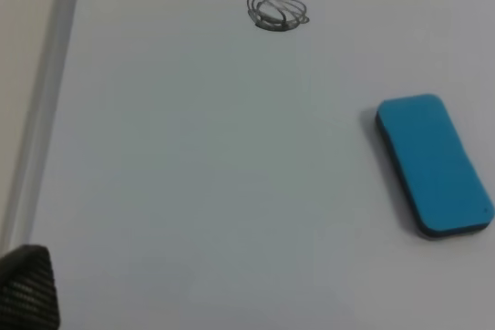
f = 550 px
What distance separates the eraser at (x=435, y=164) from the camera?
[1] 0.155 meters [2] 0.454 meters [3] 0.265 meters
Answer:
2
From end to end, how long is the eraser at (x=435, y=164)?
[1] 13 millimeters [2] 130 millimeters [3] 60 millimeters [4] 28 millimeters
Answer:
2
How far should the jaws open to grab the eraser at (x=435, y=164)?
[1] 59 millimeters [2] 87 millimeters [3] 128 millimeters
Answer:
1
